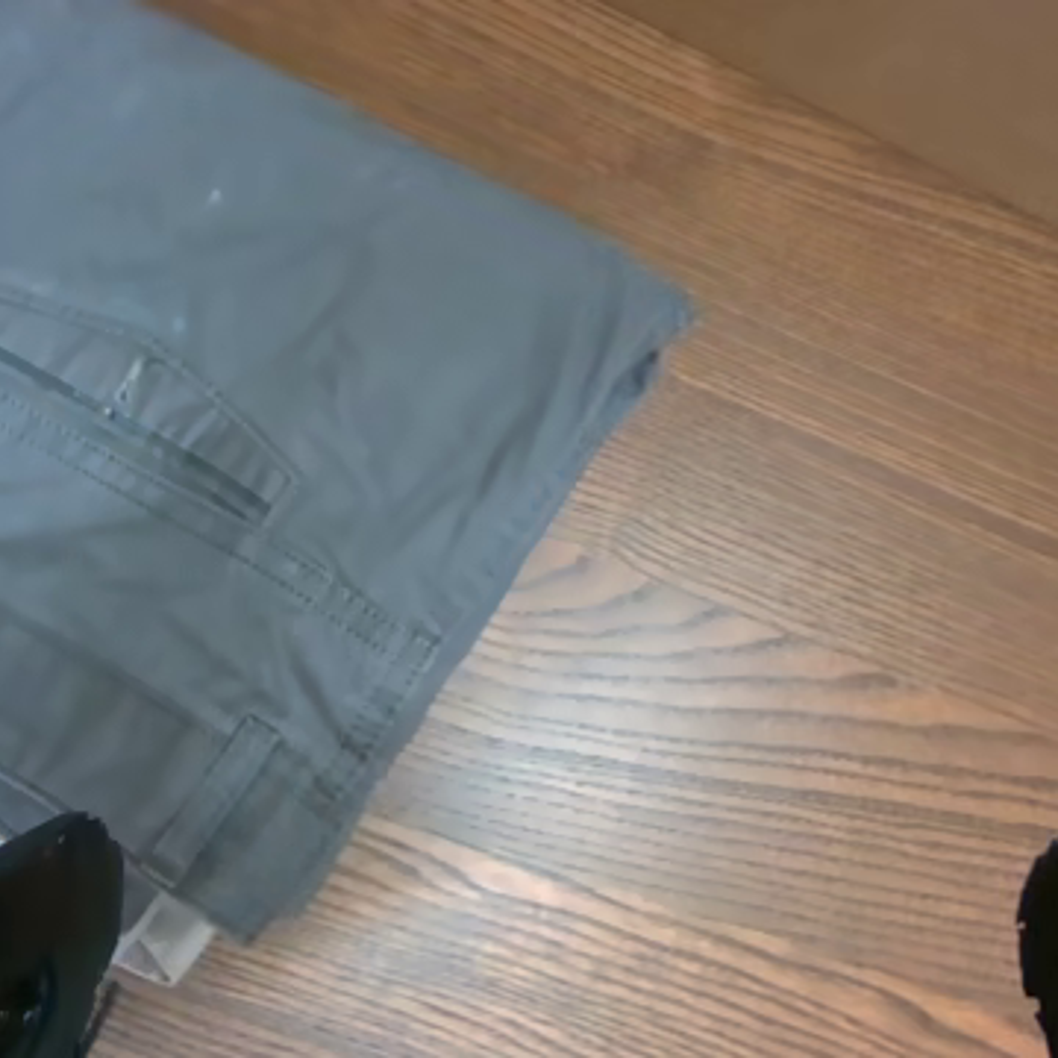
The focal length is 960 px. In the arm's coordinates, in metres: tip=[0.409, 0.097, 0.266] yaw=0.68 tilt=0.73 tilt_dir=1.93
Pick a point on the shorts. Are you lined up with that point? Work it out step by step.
Shorts: pixel (139, 442)
Spot straight below the gripper: (376, 782)
Error right in the picture ≈ -0.083 m
Error up in the picture ≈ 0.103 m
Picture right, in the arm's axes = (cos(yaw), sin(yaw)) = (cos(0.68), sin(0.68)) = (0.778, 0.629)
Picture up, in the arm's axes = (-sin(yaw), cos(yaw)) = (-0.629, 0.778)
Move = error right · picture right + error up · picture up = -0.083 · (0.778, 0.629) + 0.103 · (-0.629, 0.778) = (-0.129, 0.028) m
New position = tip + move = (0.409, 0.097) + (-0.129, 0.028) = (0.280, 0.125) m
Length of the move = √((-0.129)² + 0.028²) = 0.132 m
Lined up (within 0.02 m)? 0.132 ≥ 0.02, so no
